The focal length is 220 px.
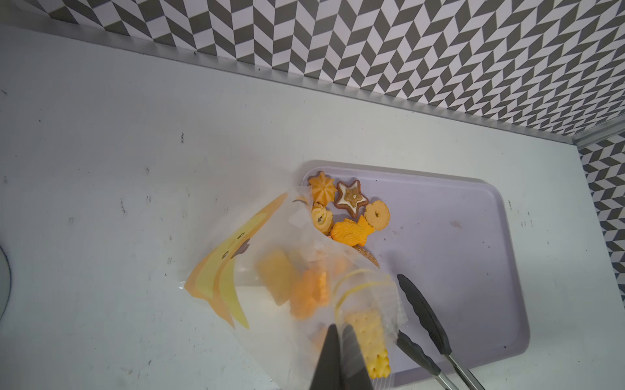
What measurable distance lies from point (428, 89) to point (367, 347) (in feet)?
1.444

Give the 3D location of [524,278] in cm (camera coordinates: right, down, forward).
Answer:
(36.7, 12.4, 40.9)

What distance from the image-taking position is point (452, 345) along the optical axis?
325 mm

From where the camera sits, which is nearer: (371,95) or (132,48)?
(132,48)

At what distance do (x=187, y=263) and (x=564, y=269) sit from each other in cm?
68.7

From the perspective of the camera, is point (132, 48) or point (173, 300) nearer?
point (173, 300)

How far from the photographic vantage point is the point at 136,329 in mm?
217

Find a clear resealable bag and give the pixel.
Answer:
(270, 257)

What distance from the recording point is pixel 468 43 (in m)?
0.324

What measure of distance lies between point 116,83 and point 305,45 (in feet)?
0.796

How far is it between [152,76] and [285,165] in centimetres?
19.9

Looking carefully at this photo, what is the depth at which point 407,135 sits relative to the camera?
1.310ft

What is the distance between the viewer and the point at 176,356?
8.74 inches

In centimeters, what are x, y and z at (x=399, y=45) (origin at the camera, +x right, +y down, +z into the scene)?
(10.4, -22.2, 31.9)

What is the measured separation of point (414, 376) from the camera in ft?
0.967

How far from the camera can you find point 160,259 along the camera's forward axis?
237 millimetres

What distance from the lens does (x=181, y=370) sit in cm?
22.1

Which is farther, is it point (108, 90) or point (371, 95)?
point (371, 95)

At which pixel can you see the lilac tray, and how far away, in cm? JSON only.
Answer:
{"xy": [456, 253], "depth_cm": 36.9}
